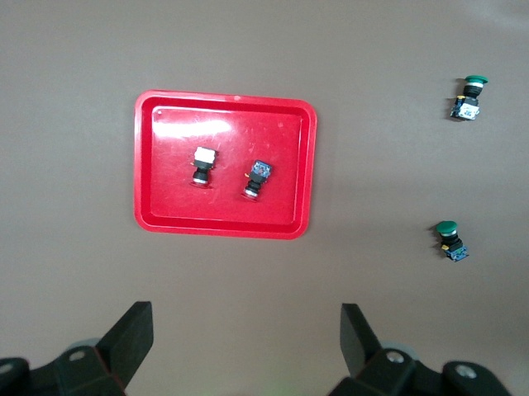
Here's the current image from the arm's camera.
1. The red tray at <249, 128> — how wide is it in reality?
around 33.1 cm
